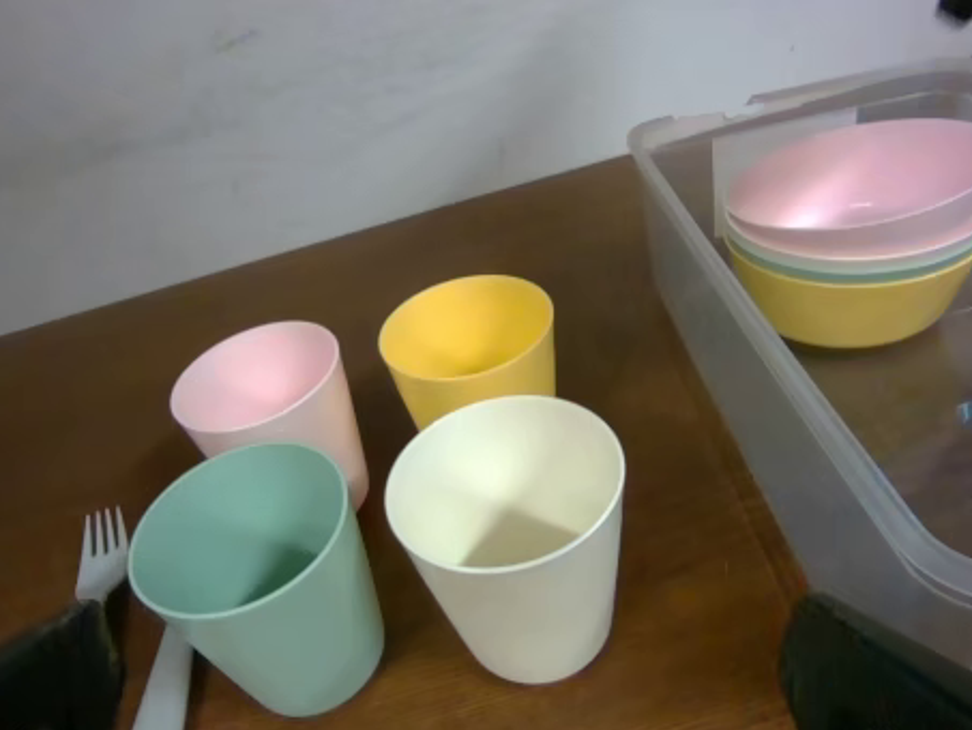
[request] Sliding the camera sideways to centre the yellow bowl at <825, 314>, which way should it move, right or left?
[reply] Right
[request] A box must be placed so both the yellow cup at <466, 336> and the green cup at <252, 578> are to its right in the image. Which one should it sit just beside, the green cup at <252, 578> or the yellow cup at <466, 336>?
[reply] The green cup
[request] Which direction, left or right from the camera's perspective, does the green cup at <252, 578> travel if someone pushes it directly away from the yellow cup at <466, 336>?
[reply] Left
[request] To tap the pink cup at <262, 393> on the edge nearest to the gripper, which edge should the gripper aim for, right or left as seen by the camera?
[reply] Right
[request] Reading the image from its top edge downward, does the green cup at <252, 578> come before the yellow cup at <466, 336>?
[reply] No
